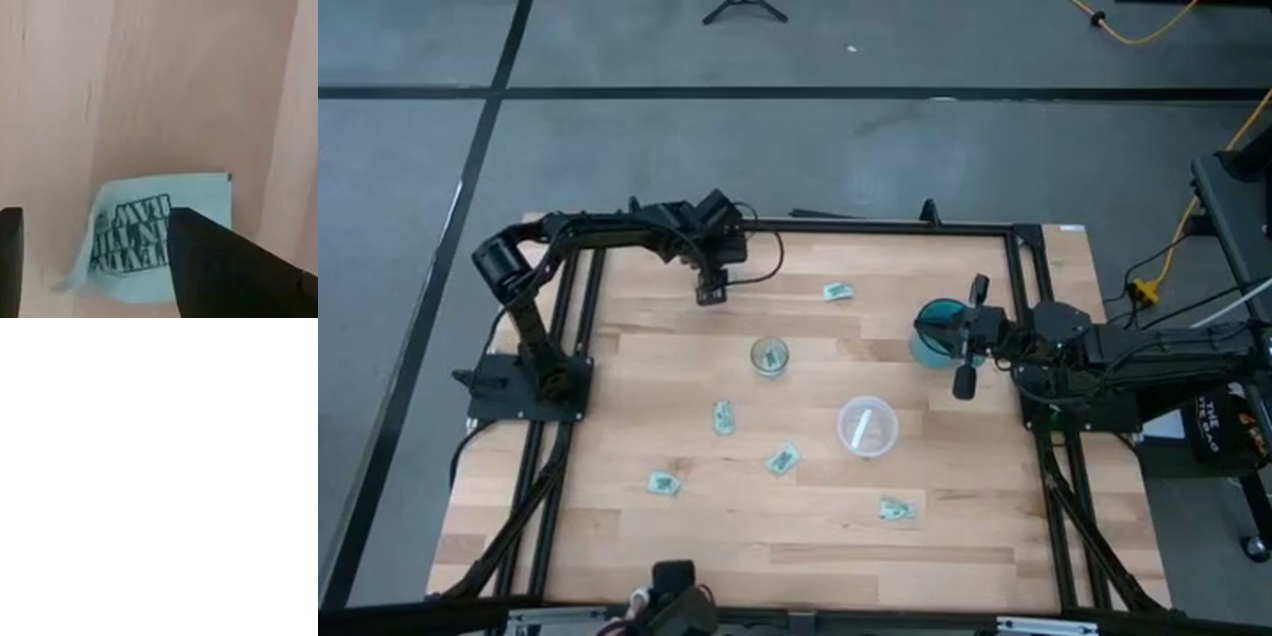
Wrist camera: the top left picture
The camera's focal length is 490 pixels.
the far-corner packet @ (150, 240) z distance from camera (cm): 14
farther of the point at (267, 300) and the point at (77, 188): point at (77, 188)
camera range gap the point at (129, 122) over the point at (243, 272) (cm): 6
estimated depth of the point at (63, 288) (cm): 14
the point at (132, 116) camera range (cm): 14
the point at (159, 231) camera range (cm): 14
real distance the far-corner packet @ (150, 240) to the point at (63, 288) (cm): 3
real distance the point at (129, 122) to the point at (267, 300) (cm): 8
